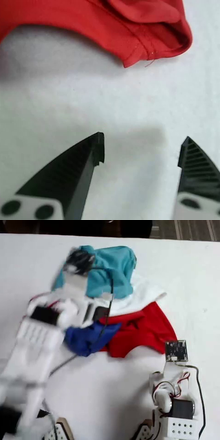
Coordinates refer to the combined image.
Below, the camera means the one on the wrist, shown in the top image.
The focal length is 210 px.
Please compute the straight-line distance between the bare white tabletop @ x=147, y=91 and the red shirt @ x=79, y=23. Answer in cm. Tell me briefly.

The distance from the bare white tabletop @ x=147, y=91 to the red shirt @ x=79, y=23 is 6.3 centimeters.

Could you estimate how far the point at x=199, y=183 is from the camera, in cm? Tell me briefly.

The point at x=199, y=183 is at a depth of 8.5 centimeters.

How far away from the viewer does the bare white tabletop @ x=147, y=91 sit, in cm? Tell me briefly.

The depth of the bare white tabletop @ x=147, y=91 is 13.6 centimeters.

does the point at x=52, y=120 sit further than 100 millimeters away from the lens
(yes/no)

Yes

